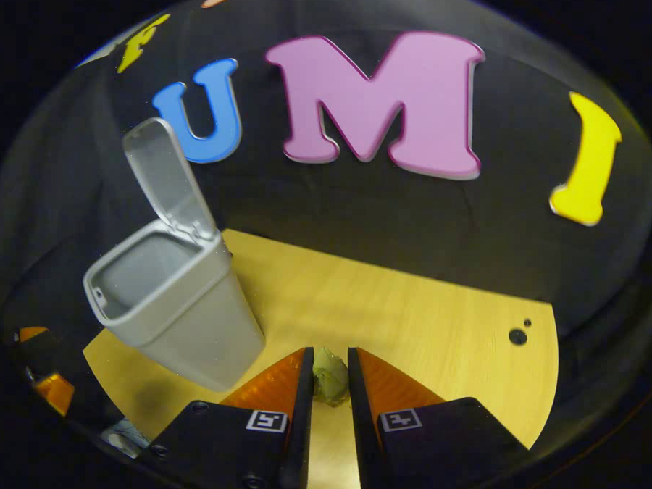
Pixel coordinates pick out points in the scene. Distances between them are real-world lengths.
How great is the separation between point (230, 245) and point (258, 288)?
0.714 feet

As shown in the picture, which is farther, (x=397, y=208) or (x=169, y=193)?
(x=397, y=208)

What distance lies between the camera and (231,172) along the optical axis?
0.55 meters

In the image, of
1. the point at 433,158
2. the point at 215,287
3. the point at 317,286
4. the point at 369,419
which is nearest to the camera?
the point at 369,419

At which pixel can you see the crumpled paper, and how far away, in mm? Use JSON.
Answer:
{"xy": [329, 374], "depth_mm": 107}

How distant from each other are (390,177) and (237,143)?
36.0 centimetres

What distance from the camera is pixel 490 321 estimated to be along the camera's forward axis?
0.41 metres

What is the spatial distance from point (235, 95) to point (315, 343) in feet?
1.96

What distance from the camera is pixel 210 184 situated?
60.2 cm

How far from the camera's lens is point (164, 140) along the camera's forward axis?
18.4 cm

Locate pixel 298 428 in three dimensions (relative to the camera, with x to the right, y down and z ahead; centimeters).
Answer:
(-0.9, 7.3, 5.5)

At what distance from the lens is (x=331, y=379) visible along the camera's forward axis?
105 mm

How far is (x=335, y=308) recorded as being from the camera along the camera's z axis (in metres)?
0.45

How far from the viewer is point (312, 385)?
3.87 inches

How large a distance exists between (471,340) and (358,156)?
0.48 m

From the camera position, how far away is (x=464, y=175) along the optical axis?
34.0cm

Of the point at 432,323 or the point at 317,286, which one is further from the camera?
the point at 317,286

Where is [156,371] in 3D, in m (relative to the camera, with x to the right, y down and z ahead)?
(-0.342, 0.282, 0.293)
